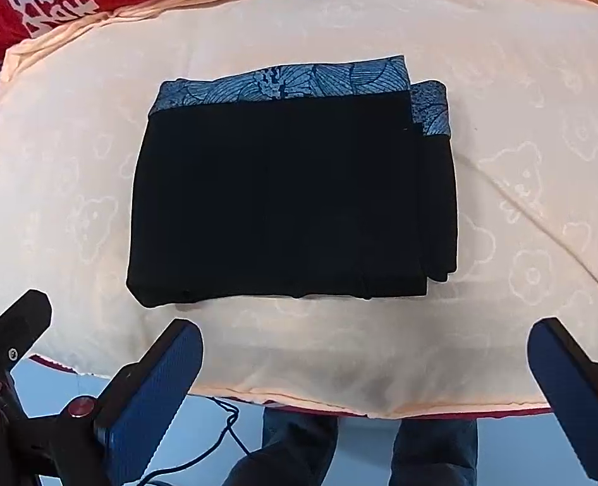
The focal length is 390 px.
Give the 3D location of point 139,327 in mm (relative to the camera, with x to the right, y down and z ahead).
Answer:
(-166, 87, 371)

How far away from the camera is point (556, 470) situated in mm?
669

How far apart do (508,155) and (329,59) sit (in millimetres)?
194

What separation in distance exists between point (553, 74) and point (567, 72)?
0.059 ft

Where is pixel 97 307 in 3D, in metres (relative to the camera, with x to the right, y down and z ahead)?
(-0.232, 0.076, 0.397)

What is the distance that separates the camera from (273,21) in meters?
0.381

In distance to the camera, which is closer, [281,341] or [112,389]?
[112,389]

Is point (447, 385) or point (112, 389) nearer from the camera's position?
point (112, 389)

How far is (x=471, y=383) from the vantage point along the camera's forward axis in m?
0.297

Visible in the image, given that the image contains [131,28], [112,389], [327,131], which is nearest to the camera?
[112,389]

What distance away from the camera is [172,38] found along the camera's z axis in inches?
17.09

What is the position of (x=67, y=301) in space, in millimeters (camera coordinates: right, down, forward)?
(-289, 77, 419)

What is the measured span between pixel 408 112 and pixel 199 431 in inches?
35.40

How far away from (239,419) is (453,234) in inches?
29.75

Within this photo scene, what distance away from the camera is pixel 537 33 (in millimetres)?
301

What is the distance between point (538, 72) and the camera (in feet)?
0.975

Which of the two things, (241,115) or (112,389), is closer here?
(112,389)

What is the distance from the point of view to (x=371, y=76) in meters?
0.269

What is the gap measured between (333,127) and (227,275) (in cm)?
13.4

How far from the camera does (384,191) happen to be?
0.867 feet

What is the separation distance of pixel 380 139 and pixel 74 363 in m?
0.438

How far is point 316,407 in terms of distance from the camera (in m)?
0.336

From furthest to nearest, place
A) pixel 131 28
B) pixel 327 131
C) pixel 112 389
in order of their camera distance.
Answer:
pixel 131 28 > pixel 327 131 > pixel 112 389
